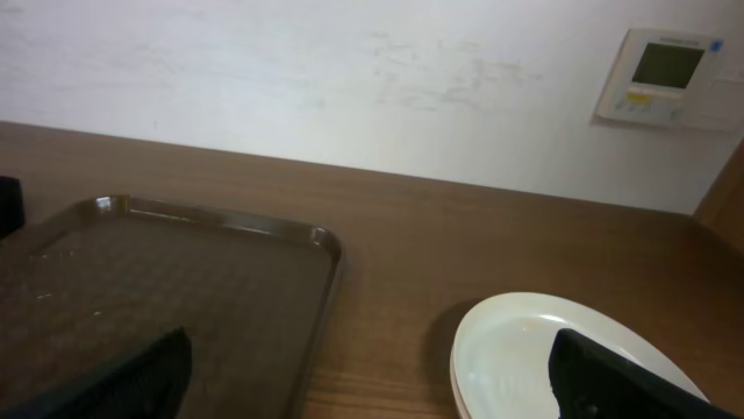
For a 70 millimeters opening, is the thermostat narrow enough? (yes/no)

No.

